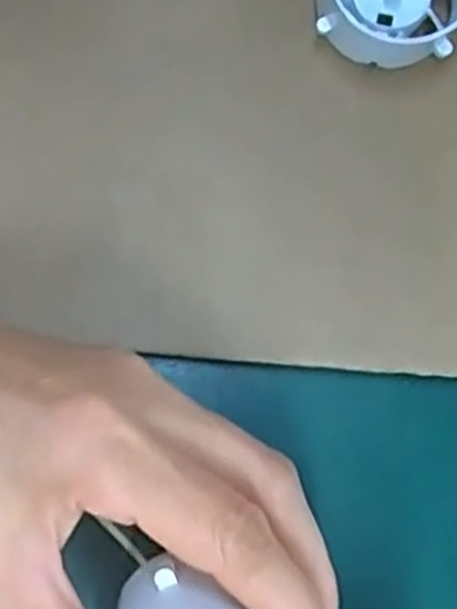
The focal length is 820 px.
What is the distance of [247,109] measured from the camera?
0.963 ft

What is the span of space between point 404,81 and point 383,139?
23mm

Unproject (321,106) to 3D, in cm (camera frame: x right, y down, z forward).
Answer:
(3.3, -7.1, 29.3)

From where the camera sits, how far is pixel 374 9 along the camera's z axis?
280 mm

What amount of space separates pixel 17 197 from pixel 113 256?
3.9 cm

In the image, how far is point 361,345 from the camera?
0.280 metres

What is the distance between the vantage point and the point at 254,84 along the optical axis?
294mm

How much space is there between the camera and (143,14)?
0.293 meters

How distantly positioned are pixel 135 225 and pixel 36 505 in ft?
0.372

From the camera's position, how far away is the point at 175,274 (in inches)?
11.02

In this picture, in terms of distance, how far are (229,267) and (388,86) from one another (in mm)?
86

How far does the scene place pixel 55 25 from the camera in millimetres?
290

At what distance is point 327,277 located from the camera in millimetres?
286

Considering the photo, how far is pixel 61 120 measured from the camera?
0.287 meters

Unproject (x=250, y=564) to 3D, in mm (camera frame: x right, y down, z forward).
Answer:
(4, 54, 190)

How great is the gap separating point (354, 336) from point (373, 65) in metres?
0.095

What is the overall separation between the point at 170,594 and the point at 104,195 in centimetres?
13.0

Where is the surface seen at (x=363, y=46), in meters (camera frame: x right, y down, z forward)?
(0.047, -0.090, 0.282)
